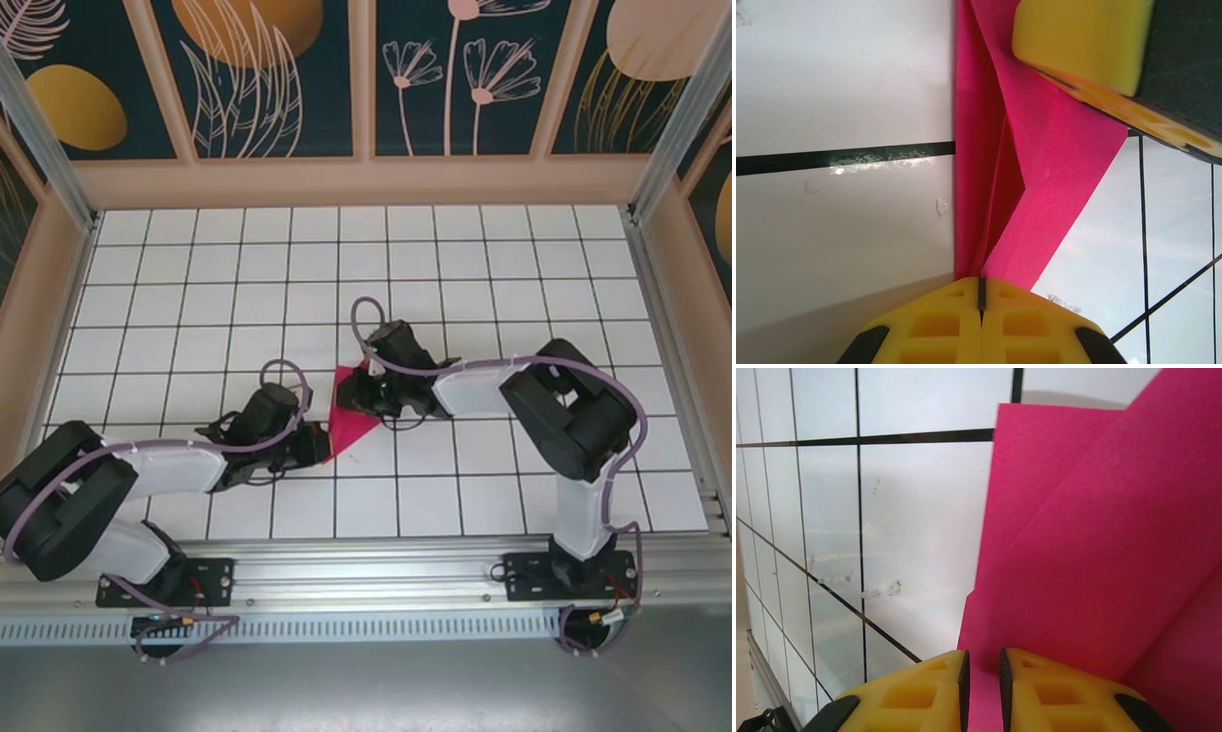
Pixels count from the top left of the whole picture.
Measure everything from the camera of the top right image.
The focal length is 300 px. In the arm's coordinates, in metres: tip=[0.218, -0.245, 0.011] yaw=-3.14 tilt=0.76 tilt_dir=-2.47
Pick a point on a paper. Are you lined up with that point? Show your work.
Paper: at (1040, 159)
Spot straight below the gripper: (972, 288)
Error right in the image ≈ 0.025 m
Error up in the image ≈ 0.042 m
Image right, in the arm's axes = (cos(yaw), sin(yaw)) = (cos(-3.14), sin(-3.14)) = (-1.000, -0.002)
Image up, in the arm's axes = (-sin(yaw), cos(yaw)) = (0.002, -1.000)
Move = error right × image right + error up × image up = 0.025 × (-1.000, -0.002) + 0.042 × (0.002, -1.000) = (-0.025, -0.042) m
Goal = tip + move = (0.218, -0.245) + (-0.025, -0.042) = (0.193, -0.287) m
Length of the move = √((-0.025)² + (-0.042)²) = 0.049 m
Lined up (within 0.02 m)? 0.049 ≥ 0.02, so no
